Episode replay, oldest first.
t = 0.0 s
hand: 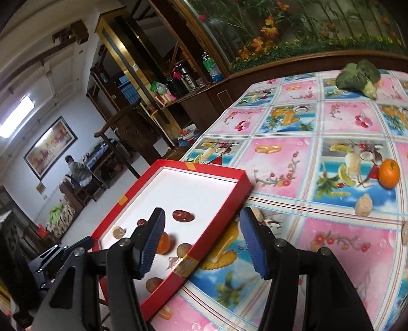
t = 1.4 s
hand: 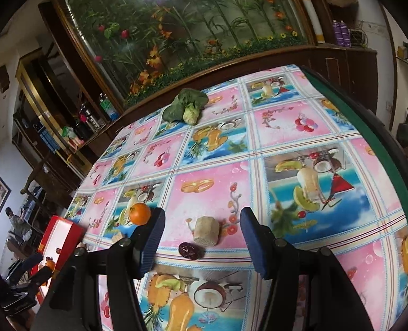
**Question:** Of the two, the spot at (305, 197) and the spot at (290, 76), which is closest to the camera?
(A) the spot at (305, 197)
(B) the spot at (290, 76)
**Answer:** A

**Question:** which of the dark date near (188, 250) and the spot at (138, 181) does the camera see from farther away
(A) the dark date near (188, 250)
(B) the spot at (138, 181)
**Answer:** B

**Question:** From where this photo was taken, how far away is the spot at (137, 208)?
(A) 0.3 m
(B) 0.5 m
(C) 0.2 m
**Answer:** C

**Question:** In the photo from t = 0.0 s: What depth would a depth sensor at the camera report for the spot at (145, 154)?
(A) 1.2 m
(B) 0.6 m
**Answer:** A

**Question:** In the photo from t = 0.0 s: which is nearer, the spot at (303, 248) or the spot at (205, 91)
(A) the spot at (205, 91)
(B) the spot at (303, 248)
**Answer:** B

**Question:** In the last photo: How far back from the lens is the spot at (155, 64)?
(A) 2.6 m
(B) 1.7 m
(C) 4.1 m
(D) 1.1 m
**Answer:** D

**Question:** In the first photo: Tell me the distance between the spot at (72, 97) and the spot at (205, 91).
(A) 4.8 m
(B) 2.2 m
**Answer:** A

